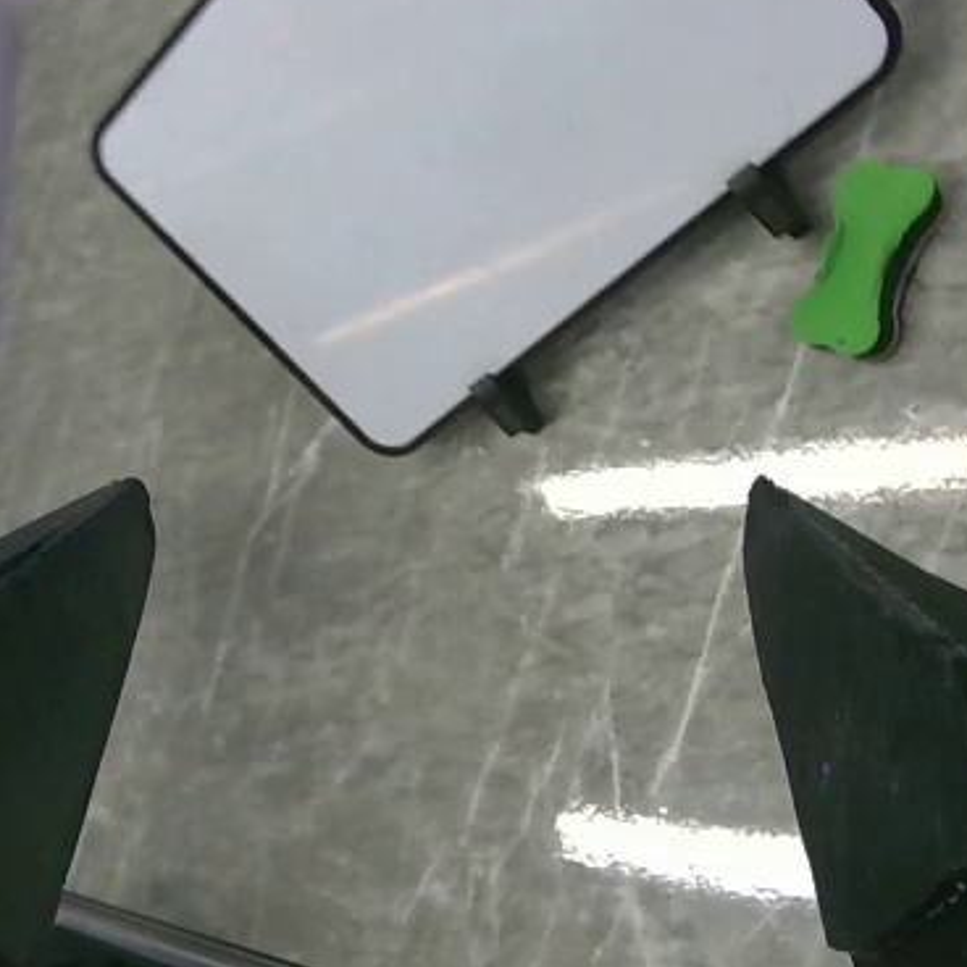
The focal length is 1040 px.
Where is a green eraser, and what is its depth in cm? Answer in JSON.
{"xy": [886, 206], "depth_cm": 37.8}
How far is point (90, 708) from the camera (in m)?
0.128
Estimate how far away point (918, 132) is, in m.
0.396
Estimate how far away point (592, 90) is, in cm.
40.3
